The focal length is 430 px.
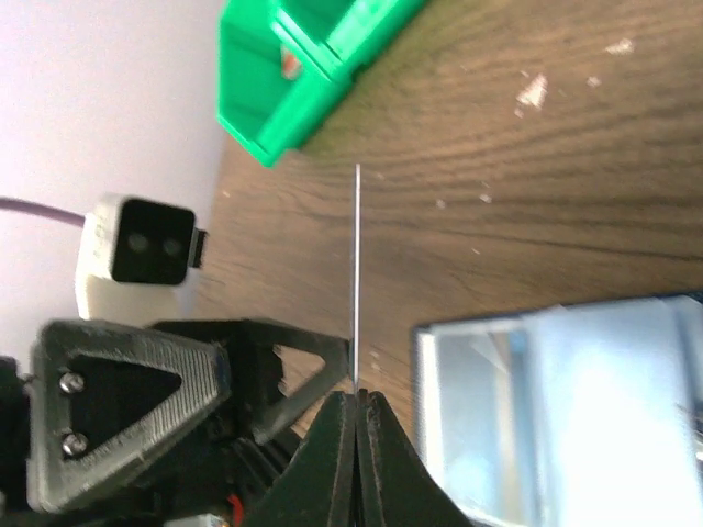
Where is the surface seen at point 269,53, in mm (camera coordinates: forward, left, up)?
(475, 89, 234)

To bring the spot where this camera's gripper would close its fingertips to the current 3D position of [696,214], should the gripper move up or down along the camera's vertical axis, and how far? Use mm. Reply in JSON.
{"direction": "up", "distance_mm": 53}

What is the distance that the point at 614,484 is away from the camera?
15.6 centimetres

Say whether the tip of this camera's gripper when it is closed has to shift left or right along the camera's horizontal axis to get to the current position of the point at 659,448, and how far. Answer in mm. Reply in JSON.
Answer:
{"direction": "right", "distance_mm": 105}

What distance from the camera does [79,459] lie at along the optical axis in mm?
147

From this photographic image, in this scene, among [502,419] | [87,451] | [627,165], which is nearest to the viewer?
[87,451]

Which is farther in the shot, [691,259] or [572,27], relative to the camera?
[572,27]

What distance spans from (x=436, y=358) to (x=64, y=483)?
0.177 m

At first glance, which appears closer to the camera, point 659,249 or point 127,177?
point 659,249

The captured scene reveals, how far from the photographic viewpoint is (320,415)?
78 millimetres

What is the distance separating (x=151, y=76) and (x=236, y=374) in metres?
0.562

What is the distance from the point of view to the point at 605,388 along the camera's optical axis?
6.46 inches

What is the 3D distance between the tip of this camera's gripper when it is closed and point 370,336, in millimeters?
206

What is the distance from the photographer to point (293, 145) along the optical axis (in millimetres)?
412

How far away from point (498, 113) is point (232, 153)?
43.1 cm

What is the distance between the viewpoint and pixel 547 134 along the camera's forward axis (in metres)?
0.215

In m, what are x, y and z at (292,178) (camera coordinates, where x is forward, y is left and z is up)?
(0.433, 0.057, 0.086)

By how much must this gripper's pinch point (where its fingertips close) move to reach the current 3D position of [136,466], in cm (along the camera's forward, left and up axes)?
(5.0, 7.4, -3.5)

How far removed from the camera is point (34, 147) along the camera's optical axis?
1.814 feet

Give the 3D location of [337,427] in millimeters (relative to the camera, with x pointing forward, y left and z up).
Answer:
(74, 2, -28)

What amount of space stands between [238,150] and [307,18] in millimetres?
273

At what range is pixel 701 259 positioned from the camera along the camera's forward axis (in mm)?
157

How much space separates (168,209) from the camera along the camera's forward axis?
0.702ft

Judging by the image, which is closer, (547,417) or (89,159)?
(547,417)

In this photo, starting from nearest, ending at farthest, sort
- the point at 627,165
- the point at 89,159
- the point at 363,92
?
the point at 627,165, the point at 363,92, the point at 89,159

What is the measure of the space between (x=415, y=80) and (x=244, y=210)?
28.9cm

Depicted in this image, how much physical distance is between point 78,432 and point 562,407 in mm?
189
